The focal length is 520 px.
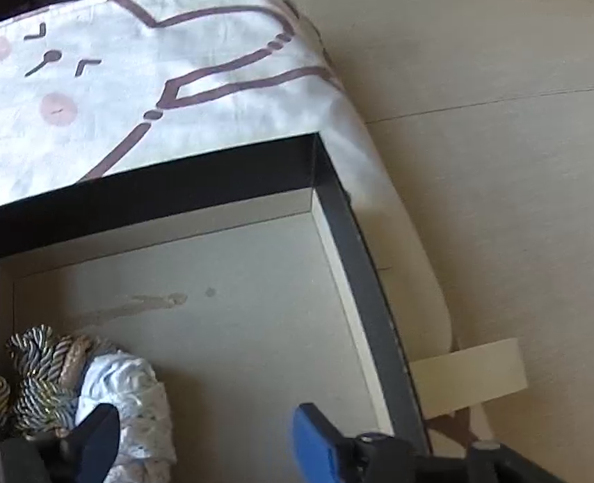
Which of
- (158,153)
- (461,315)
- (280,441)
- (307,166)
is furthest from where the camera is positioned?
(461,315)

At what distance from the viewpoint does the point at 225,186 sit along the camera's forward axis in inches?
11.05

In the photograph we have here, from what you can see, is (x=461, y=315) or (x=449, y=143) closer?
(x=461, y=315)

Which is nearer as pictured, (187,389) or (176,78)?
(187,389)

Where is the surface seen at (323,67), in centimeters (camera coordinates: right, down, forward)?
(2.5, -14.4, 41.3)

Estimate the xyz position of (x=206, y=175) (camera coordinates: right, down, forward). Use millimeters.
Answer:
(-47, -35, 268)

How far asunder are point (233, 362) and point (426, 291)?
0.422 feet

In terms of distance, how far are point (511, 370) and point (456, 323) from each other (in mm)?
193

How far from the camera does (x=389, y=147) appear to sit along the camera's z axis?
0.583 m

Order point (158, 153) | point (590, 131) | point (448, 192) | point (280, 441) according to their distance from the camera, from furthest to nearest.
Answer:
1. point (590, 131)
2. point (448, 192)
3. point (158, 153)
4. point (280, 441)

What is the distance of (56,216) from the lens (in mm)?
257

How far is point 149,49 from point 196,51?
42 mm

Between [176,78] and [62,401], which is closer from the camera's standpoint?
[62,401]

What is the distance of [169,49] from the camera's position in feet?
1.336

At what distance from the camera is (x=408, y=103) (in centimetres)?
62.2

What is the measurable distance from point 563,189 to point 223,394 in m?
0.495

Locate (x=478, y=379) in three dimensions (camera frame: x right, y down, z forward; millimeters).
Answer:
(105, 75, 276)

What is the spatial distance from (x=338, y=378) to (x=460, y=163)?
386mm

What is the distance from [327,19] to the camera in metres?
0.713

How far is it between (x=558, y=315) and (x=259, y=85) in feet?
1.201

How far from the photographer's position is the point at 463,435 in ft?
0.855

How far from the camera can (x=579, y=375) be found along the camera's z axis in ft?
1.483

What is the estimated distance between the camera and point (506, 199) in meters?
0.553
